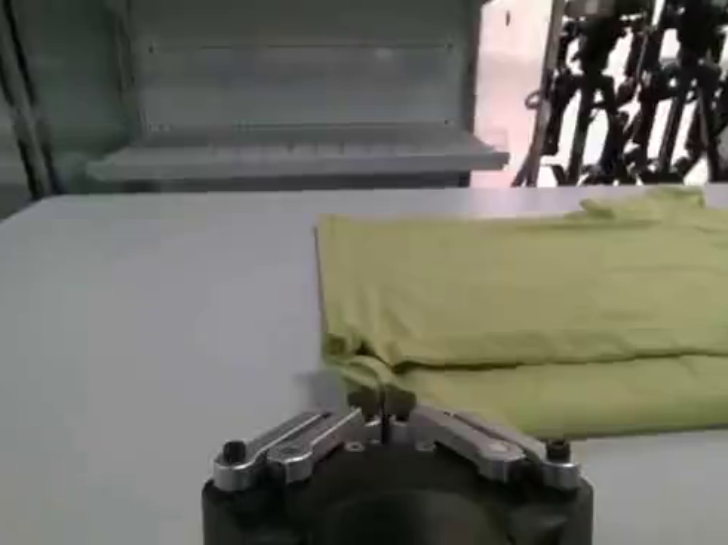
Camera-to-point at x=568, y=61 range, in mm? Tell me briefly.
Its depth is about 1241 mm.
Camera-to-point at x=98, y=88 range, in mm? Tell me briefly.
Its depth is about 1108 mm.
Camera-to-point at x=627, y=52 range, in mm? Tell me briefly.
Its depth is about 1166 mm.
